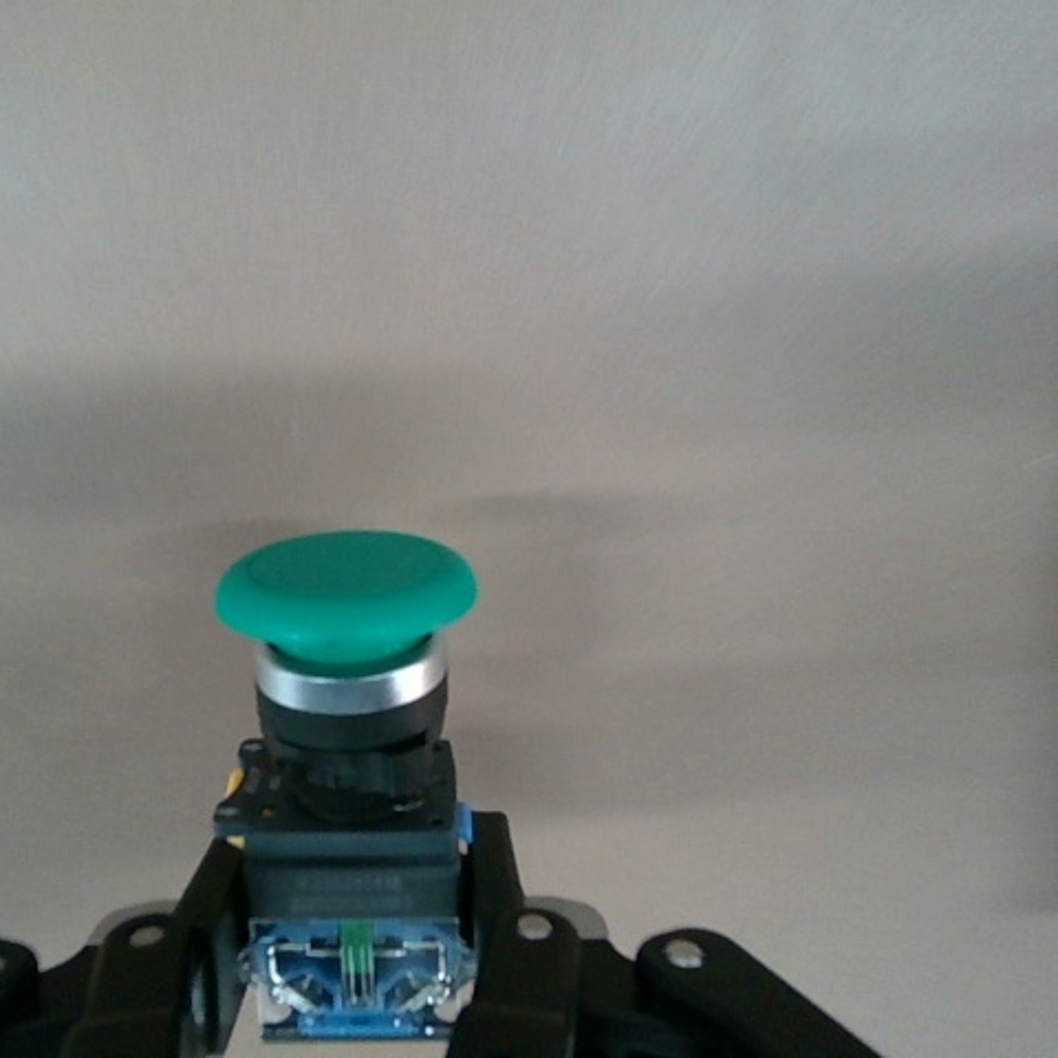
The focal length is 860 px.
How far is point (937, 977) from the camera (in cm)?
22.5
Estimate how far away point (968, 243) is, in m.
0.167
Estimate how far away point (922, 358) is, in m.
0.174
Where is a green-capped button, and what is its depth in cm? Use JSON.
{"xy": [340, 600], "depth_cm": 12.3}
